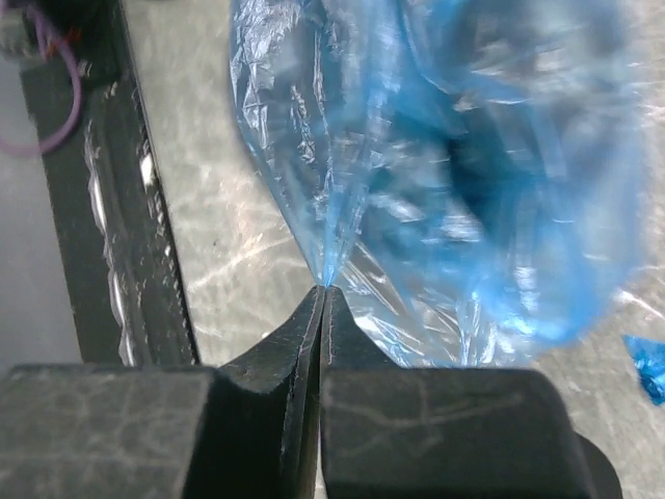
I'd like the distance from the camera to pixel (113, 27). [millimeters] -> The distance from the camera to pixel (113, 27) is 479 mm.
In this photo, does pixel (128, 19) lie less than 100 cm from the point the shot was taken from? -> Yes
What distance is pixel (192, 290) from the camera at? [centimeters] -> The camera sees pixel (192, 290) at a depth of 43.4 cm.
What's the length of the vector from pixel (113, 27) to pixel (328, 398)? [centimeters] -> The straight-line distance between pixel (113, 27) and pixel (328, 398) is 58.8 cm.
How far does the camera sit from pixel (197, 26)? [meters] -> The distance between the lens and pixel (197, 26) is 0.478 m.
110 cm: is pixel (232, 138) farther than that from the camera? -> No
